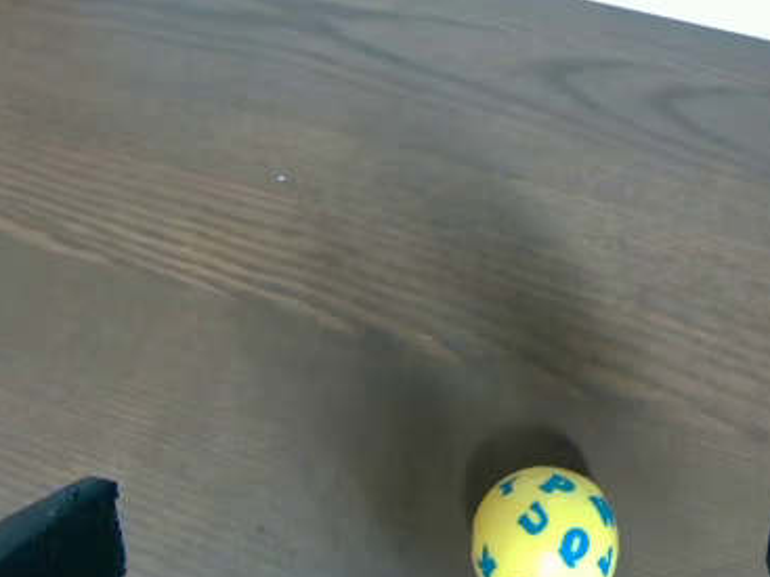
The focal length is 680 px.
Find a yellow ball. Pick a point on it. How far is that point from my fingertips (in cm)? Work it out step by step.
Where the fingertips would meet: pixel (430, 517), depth ≈ 9.5 cm
Yellow ball: pixel (546, 529), depth ≈ 28.1 cm
Forward = object depth - fingertip depth = 28.1 - 9.5 = 18.6 cm
Right of the fingertips ≈ 4.6 cm
Down from the fingertips ≈ 7.1 cm
Distance = √(forward² + right² + down²) = √(18.6² + 4.6² + 7.1²) = 20.4 cm
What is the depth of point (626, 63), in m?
0.526
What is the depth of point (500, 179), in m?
0.461
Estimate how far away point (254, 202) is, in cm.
44.1
